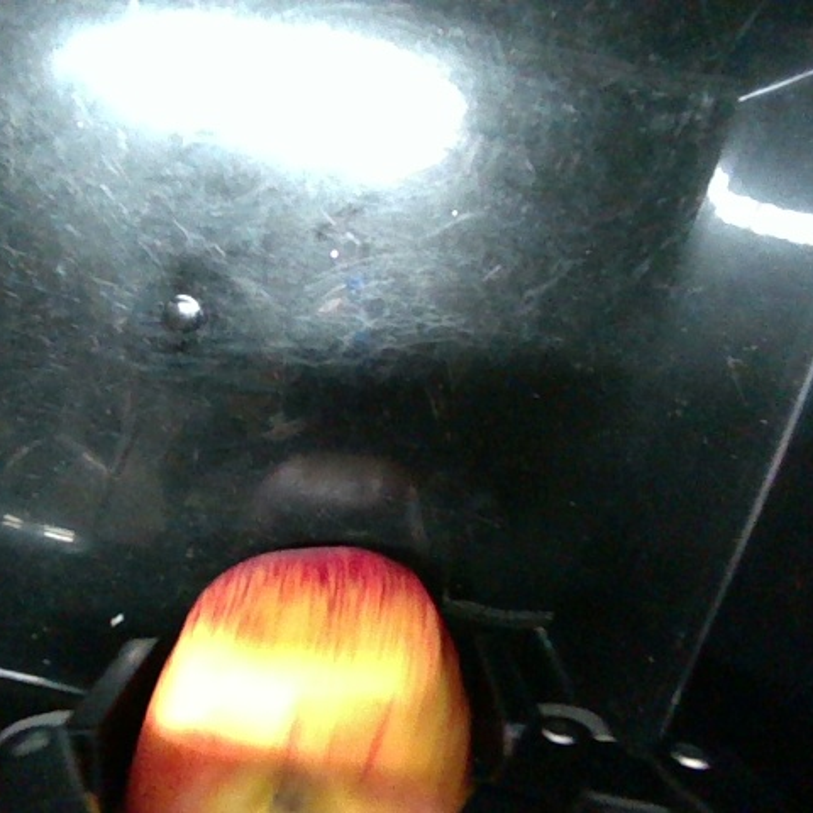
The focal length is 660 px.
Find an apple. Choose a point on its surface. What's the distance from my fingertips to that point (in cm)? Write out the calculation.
Where the fingertips would meet: pixel (319, 662), depth ≈ 16.4 cm
Apple: pixel (309, 695), depth ≈ 12.1 cm
Ahead = object depth - fingertip depth = 12.1 - 16.4 = -4.3 cm
Right of the fingertips ≈ 0.1 cm
Down from the fingertips ≈ -1.0 cm
Straight-line distance = √(ahead² + right² + down²) = √((-4.3)² + 0.1² + (-1.0)²) = 4.4 cm
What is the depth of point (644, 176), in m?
0.147
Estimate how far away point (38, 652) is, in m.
0.185
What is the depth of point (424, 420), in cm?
16.4
